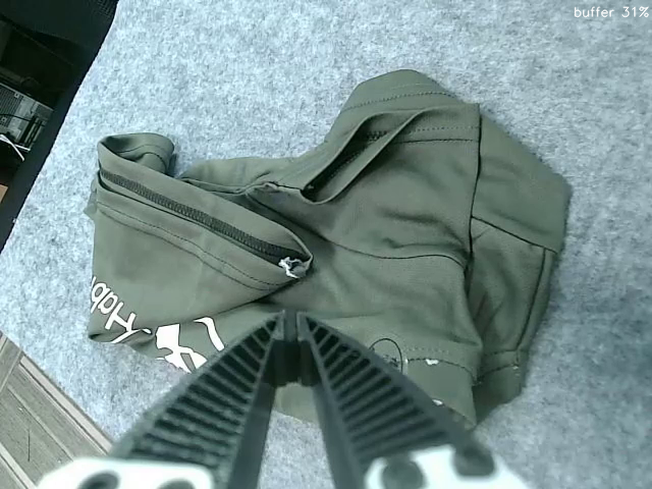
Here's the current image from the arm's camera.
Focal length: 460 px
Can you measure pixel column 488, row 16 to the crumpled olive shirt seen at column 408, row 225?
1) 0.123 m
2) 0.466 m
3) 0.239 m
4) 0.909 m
1

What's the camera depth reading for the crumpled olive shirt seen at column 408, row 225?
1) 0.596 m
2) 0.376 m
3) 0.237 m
3

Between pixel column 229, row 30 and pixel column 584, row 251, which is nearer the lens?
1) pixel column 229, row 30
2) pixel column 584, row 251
2

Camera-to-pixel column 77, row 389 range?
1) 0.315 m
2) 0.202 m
1

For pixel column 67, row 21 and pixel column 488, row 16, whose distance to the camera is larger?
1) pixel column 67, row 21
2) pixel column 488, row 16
1

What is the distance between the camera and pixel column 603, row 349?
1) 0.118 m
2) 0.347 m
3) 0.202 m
3

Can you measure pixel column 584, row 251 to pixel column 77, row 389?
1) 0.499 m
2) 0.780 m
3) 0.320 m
3

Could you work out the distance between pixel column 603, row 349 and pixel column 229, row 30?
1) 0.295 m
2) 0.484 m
1

